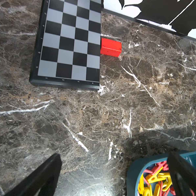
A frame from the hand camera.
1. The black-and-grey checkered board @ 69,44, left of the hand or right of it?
Left for the black-and-grey checkered board @ 69,44.
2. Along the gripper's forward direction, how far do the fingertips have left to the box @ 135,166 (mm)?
Estimated 90 mm.
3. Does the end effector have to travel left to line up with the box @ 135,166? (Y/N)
N
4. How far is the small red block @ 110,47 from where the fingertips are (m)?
About 0.26 m.
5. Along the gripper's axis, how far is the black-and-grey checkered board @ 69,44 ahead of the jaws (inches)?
The black-and-grey checkered board @ 69,44 is 9 in ahead.
